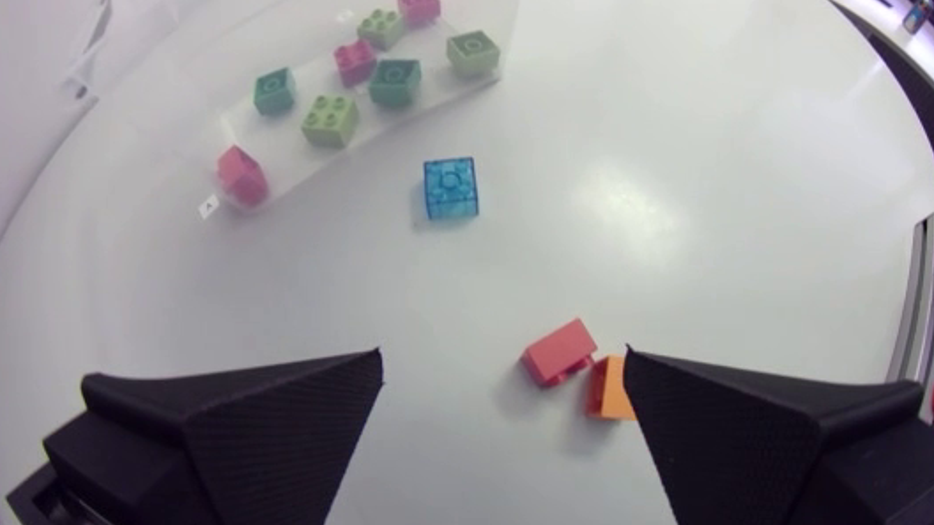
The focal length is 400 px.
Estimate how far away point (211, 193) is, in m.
0.251
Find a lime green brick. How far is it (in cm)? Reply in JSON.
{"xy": [473, 50], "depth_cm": 24.7}
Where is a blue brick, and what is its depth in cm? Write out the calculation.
Pixel: (450, 174)
Edges: (424, 191), (475, 186)
Apparent size = √((475 - 424)² + (191 - 186)²) = 51 px
Actual size ≈ 3.1 cm
Depth = focal length · actual size / apparent size = 400 · 3.1 / 51 = 24.3 cm
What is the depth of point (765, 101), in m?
0.315
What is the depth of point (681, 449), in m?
0.073
